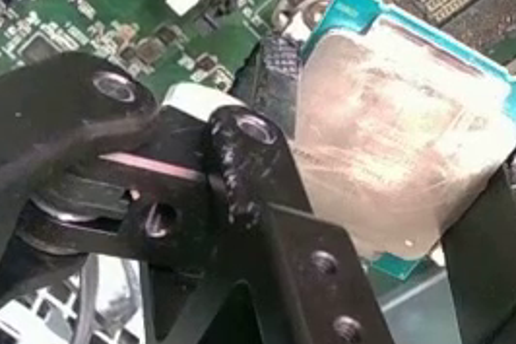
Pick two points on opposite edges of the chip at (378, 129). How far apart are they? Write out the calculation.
True span: about 4.0 cm
Endpoints: (299, 83), (482, 189)
Span in pixels = sqrt((482 - 299)^2 + (189 - 83)^2) = 211 px
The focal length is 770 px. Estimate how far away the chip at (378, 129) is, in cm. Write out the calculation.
Depth = focal length * true span / span in pixels = 770 * 4.0 / 211 = 14.6 cm
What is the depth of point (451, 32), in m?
0.255
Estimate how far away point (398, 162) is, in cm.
14.2
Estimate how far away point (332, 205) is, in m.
0.145
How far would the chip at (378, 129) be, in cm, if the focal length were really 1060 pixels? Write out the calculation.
Depth = focal length * true span / span in pixels = 1060 * 4.0 / 211 = 20.1 cm
